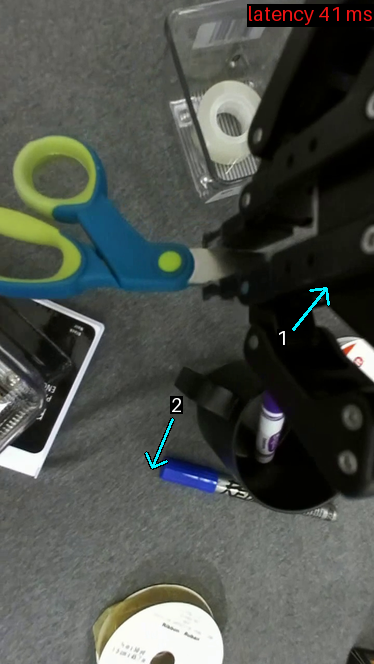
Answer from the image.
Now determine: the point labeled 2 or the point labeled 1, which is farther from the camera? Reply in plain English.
The point labeled 2 is further away.
